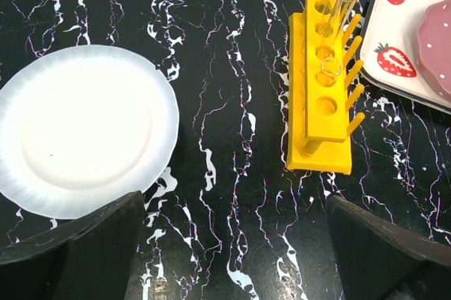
Is the round white plate at pixel (80,127) leftward or rightward of the gripper? Reply in plain English.
I'm going with left.
Where does the yellow holed rack at pixel (321,129) sit laterally compared with the fingertips? Reply in plain English.
Estimate: 7.9 cm to the right.
How much reach is still needed along the approach axis to get level with the round white plate at pixel (80,127)? Reply in plain English.
Something like 18.5 cm.
would 6 cm of forward travel leave the gripper short of the yellow holed rack at pixel (321,129)
Yes
